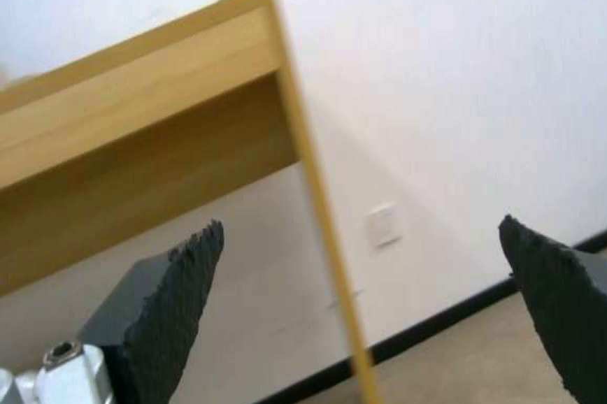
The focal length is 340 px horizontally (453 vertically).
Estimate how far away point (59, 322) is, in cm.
103.4
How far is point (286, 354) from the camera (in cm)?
113.2
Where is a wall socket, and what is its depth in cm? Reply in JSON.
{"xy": [383, 229], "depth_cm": 113.3}
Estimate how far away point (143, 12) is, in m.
0.960
